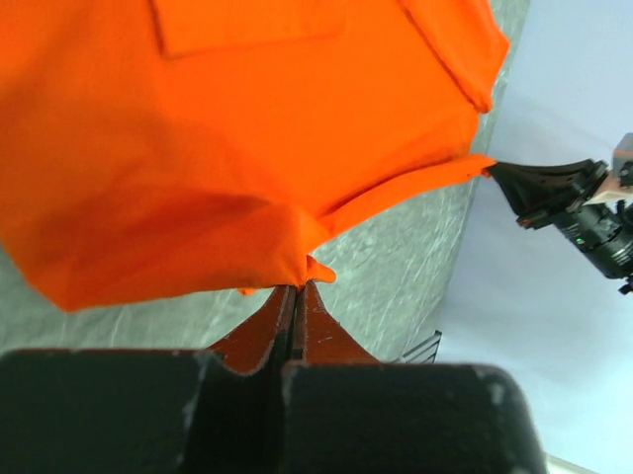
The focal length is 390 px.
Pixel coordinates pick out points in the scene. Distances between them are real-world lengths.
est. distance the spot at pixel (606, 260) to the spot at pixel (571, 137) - 27.2 cm
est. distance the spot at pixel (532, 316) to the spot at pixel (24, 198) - 74.8 cm
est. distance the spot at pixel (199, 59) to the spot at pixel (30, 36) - 7.8 cm
